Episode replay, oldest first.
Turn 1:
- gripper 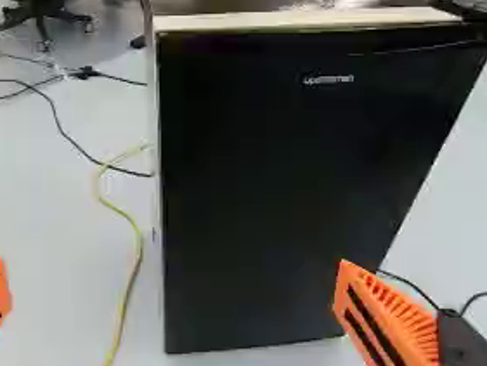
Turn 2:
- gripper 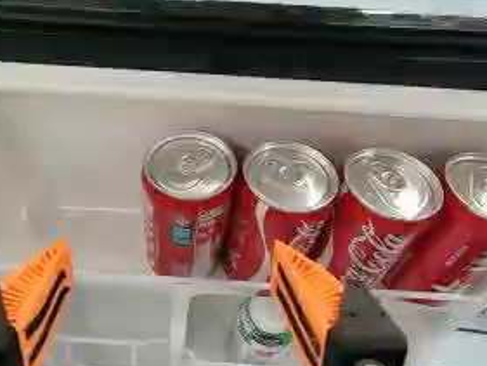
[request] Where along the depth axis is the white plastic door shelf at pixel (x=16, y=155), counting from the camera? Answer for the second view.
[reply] I'd say 26.9 centimetres.
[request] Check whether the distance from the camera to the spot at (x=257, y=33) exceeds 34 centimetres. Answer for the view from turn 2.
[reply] no
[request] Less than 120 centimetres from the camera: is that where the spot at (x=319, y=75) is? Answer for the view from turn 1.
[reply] yes
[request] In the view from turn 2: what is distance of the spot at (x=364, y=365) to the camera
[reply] It's roughly 12.7 centimetres from the lens.
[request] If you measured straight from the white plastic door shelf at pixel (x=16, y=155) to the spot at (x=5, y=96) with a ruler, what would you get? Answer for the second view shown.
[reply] About 5.6 centimetres apart.
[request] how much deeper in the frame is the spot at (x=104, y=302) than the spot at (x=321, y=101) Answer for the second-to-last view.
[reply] Looks like 45.6 centimetres.
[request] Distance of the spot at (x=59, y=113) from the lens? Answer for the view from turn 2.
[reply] Estimated at 24.2 centimetres.
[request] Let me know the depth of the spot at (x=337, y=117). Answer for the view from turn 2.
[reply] The depth is 25.3 centimetres.
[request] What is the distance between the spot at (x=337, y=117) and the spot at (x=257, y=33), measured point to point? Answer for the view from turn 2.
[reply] Approximately 7.2 centimetres.
